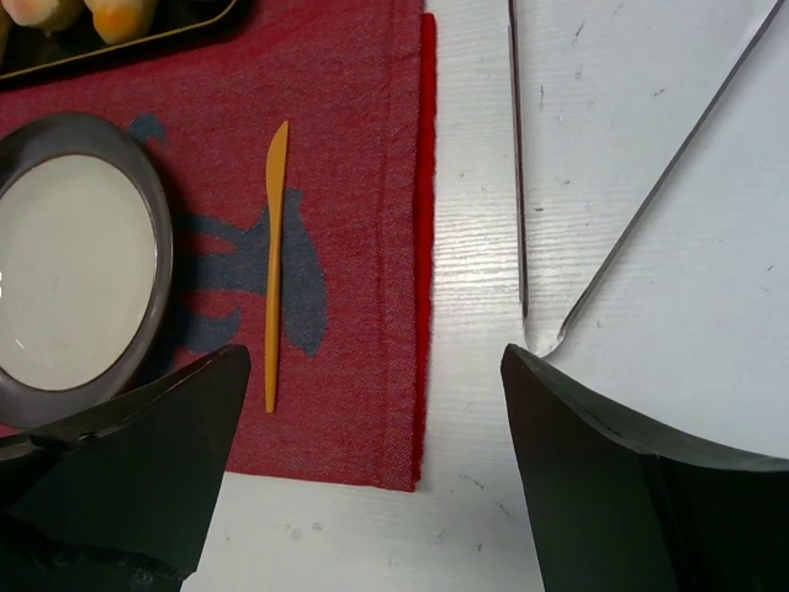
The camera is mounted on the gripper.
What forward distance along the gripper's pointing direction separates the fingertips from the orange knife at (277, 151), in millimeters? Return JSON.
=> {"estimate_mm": 199}
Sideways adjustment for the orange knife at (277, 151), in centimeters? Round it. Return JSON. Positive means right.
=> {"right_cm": -7}
